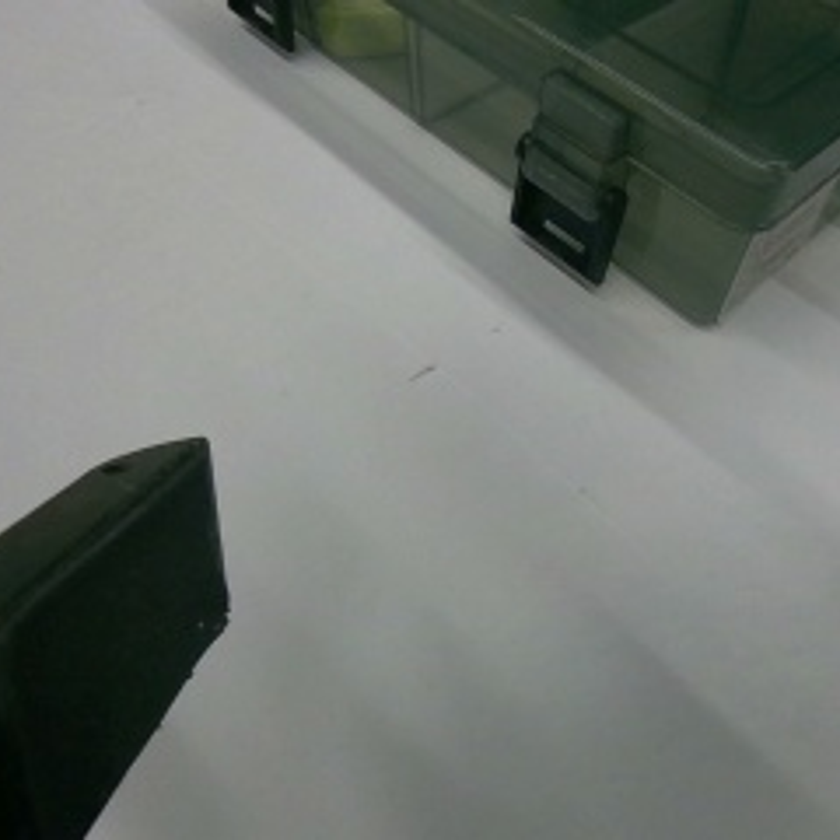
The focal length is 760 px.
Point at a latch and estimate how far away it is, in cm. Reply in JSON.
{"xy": [568, 204], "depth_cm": 15.7}
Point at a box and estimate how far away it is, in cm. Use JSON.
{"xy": [687, 124], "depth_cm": 13.6}
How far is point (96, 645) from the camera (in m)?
0.065
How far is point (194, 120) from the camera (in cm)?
19.8
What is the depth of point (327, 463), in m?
0.147
